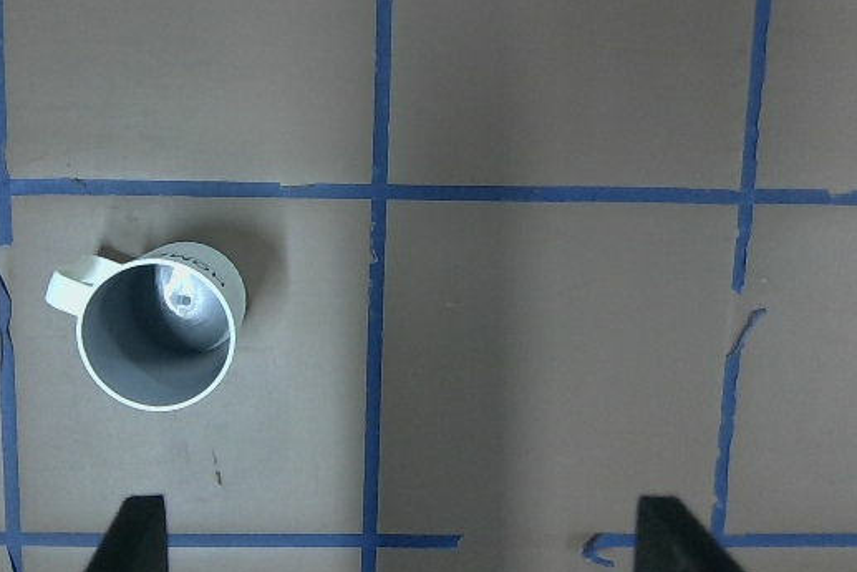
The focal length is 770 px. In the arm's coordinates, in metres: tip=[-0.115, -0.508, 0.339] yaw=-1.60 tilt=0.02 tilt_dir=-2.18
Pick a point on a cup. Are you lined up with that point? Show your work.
Cup: at (158, 332)
Going straight down, the gripper lands at: (344, 263)
Error right in the image: about -0.123 m
Error up in the image: about -0.045 m
Image right, in the arm's axes = (cos(yaw), sin(yaw)) = (cos(-1.60), sin(-1.60)) = (-0.029, -1.000)
Image up, in the arm's axes = (-sin(yaw), cos(yaw)) = (1.000, -0.029)
Move = error right * image right + error up * image up = -0.123 * (-0.029, -1.000) + (-0.045) * (1.000, -0.029) = (-0.041, 0.124) m
New position = tip + move = (-0.115, -0.508) + (-0.041, 0.124) = (-0.156, -0.384) m
Length of the move = sqrt((-0.041)^2 + 0.124^2) = 0.131 m
Lined up (within 0.02 m)? 0.131 >= 0.02, so no
